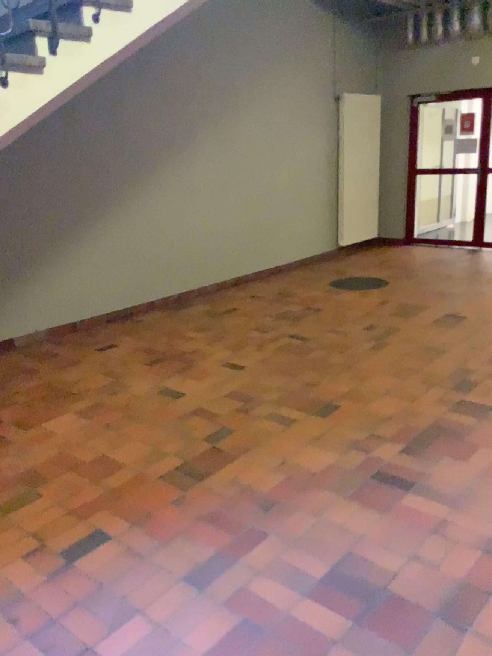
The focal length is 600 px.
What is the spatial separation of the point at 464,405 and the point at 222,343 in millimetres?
1999

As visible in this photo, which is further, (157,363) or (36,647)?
(157,363)

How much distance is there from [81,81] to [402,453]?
2.58 meters

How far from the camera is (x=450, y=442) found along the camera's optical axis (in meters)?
3.08

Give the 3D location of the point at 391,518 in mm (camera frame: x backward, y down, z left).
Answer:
(-2501, 798, -608)

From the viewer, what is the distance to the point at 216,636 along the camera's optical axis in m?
1.92

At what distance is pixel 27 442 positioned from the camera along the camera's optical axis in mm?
3285

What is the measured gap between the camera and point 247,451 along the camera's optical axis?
3.10 m

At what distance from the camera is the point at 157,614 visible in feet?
6.66

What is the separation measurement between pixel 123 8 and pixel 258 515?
9.22ft

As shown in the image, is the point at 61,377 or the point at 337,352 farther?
the point at 337,352

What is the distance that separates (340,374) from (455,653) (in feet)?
7.68

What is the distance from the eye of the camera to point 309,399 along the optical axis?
12.1ft

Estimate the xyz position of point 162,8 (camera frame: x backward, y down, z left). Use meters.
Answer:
(-3.59, -1.92, 0.50)

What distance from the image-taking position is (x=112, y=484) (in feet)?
9.28

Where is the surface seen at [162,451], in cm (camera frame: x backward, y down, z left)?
(-313, 65, 44)

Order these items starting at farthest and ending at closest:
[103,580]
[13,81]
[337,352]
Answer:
[337,352] > [13,81] > [103,580]

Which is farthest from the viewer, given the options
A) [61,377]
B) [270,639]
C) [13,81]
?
[61,377]

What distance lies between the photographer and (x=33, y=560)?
2.32 metres

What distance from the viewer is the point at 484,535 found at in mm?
2347

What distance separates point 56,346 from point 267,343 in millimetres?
1751

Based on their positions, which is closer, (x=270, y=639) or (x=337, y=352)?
(x=270, y=639)

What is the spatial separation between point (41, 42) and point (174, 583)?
8.65 ft
